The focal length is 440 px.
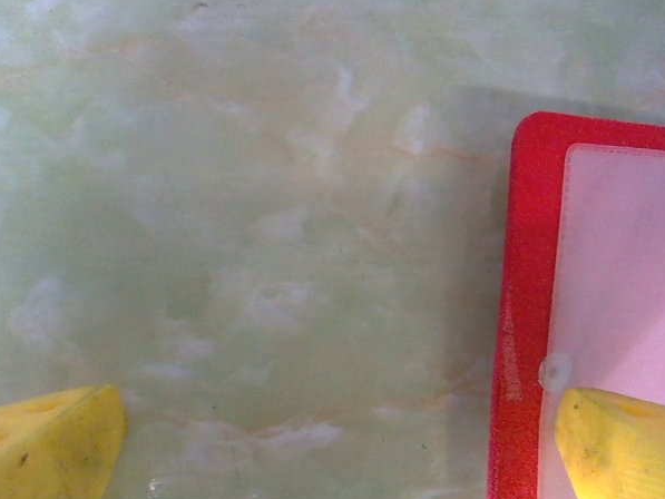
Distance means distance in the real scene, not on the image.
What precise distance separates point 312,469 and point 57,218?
0.262ft

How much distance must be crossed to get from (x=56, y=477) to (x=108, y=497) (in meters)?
0.03

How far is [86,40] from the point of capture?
9.4cm

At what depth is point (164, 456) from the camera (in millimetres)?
97

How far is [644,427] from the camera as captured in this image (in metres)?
0.07

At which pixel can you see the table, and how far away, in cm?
(255, 202), 9.9 cm

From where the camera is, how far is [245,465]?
0.325 feet

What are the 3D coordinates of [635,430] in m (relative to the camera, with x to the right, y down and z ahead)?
(0.050, 0.030, 0.071)

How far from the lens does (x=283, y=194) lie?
0.328 ft

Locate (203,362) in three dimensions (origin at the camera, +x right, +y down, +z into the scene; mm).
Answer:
(-29, 25, 98)

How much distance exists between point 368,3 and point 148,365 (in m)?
0.10

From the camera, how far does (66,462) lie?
78 millimetres

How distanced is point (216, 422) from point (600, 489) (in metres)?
0.08

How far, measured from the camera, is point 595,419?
8.2 cm

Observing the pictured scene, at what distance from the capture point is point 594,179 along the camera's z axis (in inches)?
4.01
